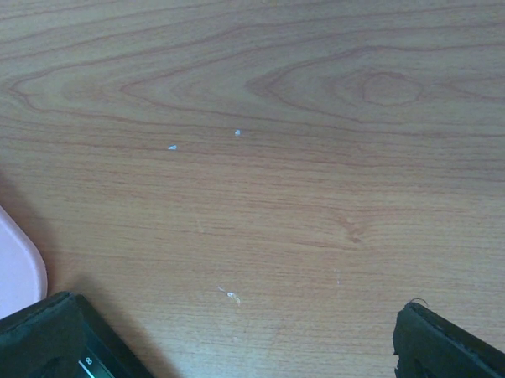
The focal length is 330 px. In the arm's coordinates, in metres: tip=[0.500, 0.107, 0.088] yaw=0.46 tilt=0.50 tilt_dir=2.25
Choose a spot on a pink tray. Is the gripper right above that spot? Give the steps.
Pink tray: at (6, 266)
Where the gripper would land: (258, 272)
Offset right in the image: about -0.141 m
Offset up in the image: about -0.001 m
Image right, in the arm's axes = (cos(yaw), sin(yaw)) = (cos(0.46), sin(0.46)) = (0.896, 0.444)
Image up, in the arm's axes = (-sin(yaw), cos(yaw)) = (-0.444, 0.896)
Move = offset right * image right + offset up * image up = -0.141 * (0.896, 0.444) + (-0.001) * (-0.444, 0.896) = (-0.126, -0.063) m
New position = tip + move = (0.500, 0.107) + (-0.126, -0.063) = (0.374, 0.044) m
Distance to move = sqrt((-0.126)^2 + (-0.063)^2) = 0.141 m
Lined up (within 0.02 m)? 0.141 >= 0.02, so no
